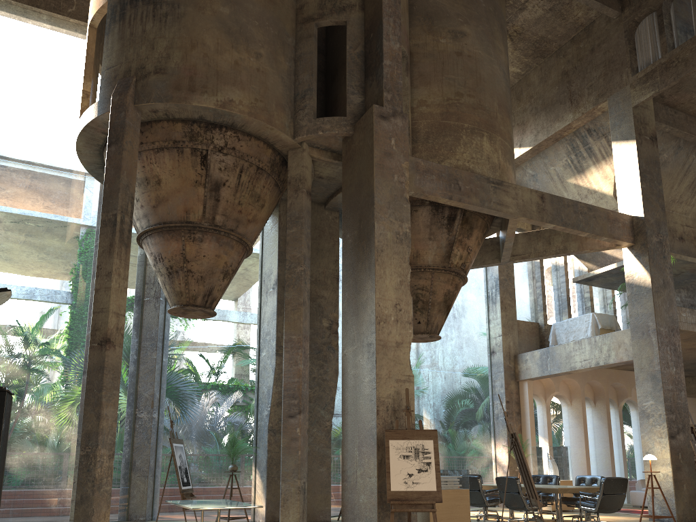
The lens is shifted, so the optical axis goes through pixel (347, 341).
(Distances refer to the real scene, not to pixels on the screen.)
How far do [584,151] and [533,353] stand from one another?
17.4 feet

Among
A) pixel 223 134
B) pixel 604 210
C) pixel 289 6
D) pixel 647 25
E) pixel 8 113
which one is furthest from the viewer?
pixel 8 113

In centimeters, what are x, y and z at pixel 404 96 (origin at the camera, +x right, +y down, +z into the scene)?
(103, -444, 1080)

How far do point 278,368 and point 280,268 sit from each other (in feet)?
6.59

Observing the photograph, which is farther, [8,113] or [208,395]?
[208,395]

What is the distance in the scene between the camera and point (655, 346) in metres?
12.1

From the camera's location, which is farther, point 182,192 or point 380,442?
point 182,192

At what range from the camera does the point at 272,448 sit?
1141cm

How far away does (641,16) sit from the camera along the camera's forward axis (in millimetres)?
13308

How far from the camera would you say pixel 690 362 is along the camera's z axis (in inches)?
646

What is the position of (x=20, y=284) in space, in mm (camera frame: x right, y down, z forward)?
(-13048, -2285, 23814)

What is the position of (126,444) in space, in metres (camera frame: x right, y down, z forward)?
(-13.75, 6.35, 37.02)

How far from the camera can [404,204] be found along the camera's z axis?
9.03 meters

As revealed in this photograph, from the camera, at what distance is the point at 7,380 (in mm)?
37178

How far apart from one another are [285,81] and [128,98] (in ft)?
8.38

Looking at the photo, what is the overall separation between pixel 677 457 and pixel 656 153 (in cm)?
659

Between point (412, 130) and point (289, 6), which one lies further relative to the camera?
point (412, 130)

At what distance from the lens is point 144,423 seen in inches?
475

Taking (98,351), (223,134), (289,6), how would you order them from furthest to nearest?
(289,6), (223,134), (98,351)

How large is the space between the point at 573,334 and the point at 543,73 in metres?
6.95

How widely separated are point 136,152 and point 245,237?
2.20m

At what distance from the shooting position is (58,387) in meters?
42.2

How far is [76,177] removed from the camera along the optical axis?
44534mm
